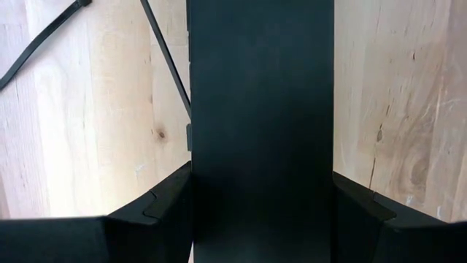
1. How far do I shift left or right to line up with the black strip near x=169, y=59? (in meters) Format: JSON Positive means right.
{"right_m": -0.053}
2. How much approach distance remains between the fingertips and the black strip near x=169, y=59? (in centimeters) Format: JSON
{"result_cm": 6.5}
